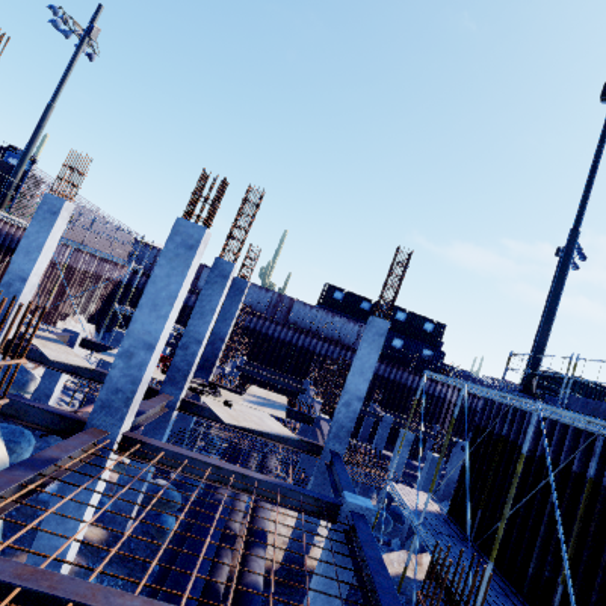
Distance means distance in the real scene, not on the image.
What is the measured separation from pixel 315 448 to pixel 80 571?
6.40 metres

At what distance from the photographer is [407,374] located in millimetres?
39293

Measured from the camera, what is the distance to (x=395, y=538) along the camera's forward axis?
19642 mm

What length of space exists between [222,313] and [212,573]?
10134 mm

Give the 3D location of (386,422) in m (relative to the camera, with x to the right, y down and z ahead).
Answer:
(5.31, 7.22, 29.41)

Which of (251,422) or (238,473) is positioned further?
(251,422)

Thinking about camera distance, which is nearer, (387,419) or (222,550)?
(222,550)

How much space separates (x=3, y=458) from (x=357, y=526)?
26.2 ft

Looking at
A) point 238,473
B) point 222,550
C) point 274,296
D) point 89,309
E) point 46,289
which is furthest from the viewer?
point 274,296

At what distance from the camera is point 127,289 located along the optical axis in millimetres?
39326

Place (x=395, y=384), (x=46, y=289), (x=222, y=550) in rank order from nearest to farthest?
(x=222, y=550), (x=46, y=289), (x=395, y=384)

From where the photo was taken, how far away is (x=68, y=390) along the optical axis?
2808 centimetres

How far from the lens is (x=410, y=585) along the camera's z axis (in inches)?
527

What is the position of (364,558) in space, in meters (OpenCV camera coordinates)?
(1.02, 3.89, 7.50)

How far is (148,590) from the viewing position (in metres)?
10.2

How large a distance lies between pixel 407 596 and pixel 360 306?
35.2 metres

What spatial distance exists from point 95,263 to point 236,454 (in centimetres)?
2022

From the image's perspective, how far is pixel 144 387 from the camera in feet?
32.7

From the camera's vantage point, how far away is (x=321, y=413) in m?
21.4

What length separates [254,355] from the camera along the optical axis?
39.2 metres

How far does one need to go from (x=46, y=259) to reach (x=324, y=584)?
38.0 ft

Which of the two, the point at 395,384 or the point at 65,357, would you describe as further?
the point at 395,384

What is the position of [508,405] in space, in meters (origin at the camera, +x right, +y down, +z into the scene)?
(5.95, 2.92, 13.23)
